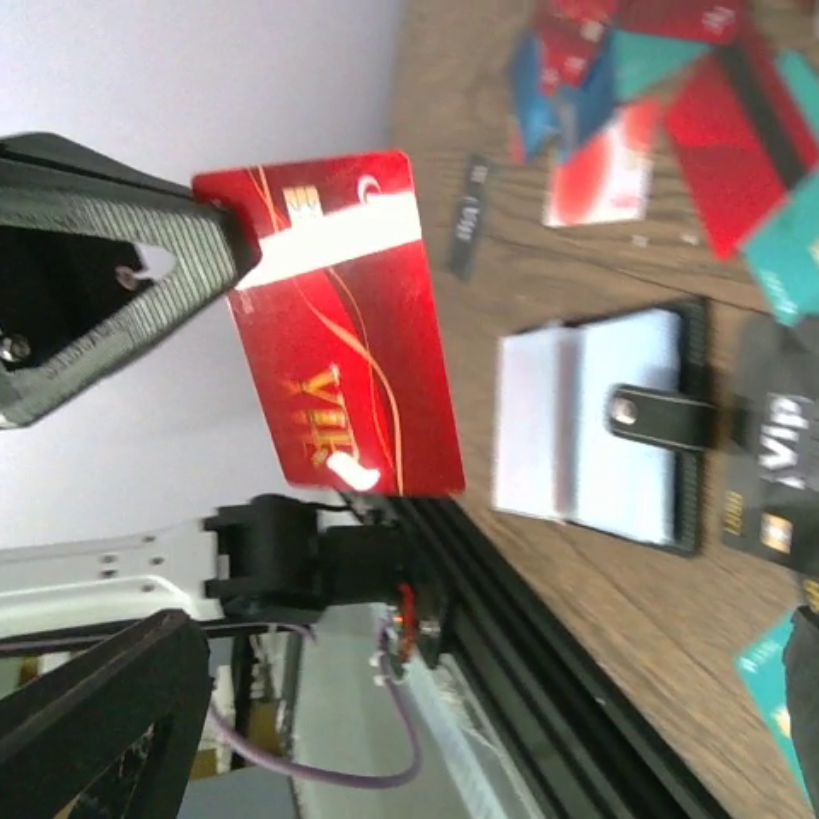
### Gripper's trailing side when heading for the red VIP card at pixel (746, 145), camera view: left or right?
left

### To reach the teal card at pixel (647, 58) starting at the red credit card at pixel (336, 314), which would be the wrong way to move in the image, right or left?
left

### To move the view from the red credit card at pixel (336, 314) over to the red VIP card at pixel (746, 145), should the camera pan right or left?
right

